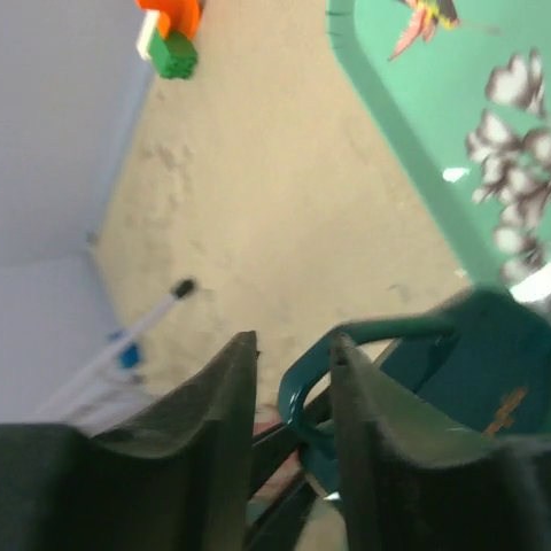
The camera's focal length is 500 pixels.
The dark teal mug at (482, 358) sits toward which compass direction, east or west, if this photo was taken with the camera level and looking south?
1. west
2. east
1
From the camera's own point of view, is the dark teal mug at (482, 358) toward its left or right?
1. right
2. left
1
